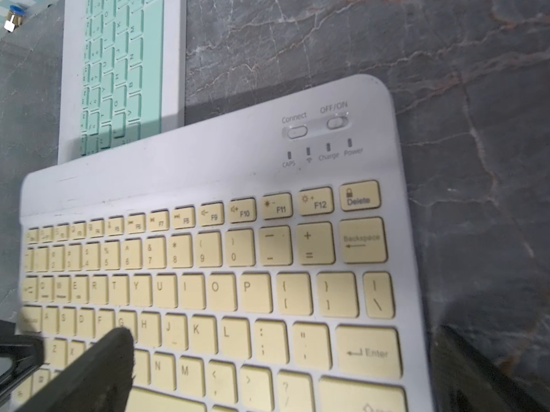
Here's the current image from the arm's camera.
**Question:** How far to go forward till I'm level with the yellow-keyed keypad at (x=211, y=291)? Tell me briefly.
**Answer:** The yellow-keyed keypad at (x=211, y=291) is 38 mm ahead.

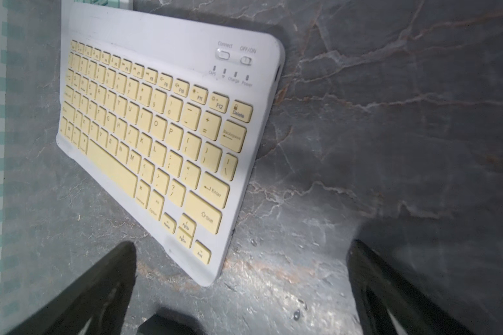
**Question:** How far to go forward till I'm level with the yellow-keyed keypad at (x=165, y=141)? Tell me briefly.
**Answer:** The yellow-keyed keypad at (x=165, y=141) is 85 mm ahead.

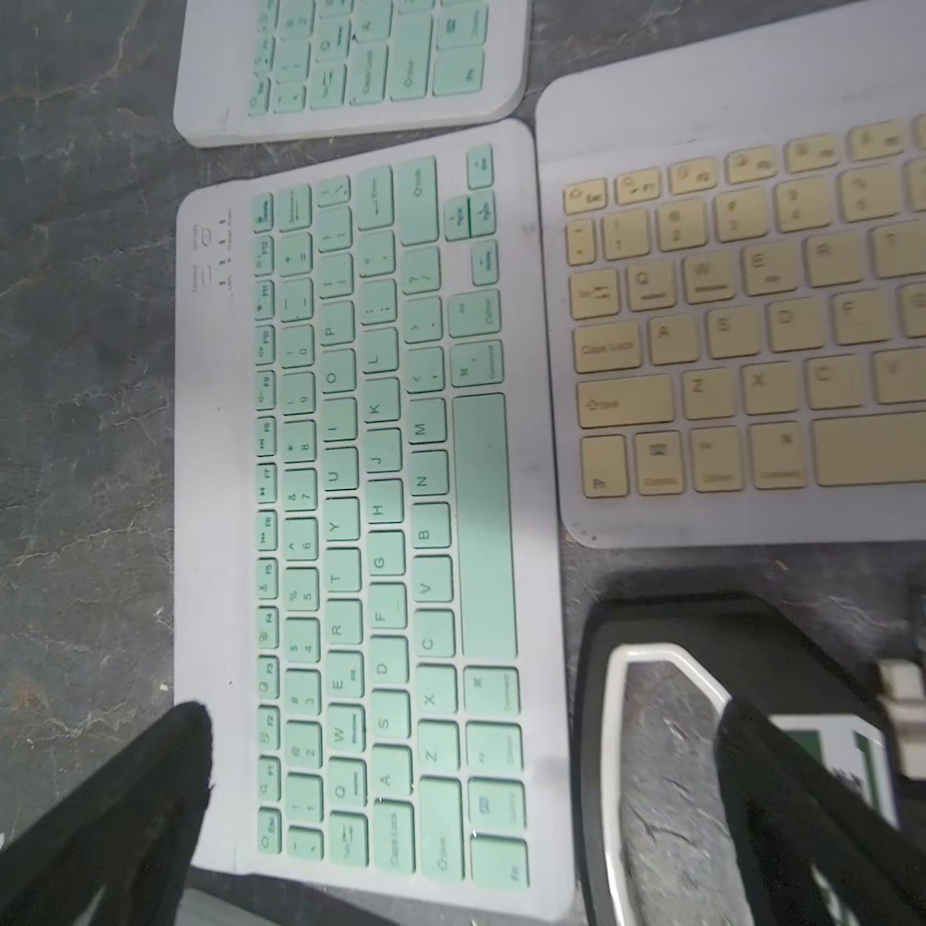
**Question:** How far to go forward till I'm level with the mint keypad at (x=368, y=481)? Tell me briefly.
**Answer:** The mint keypad at (x=368, y=481) is 110 mm ahead.

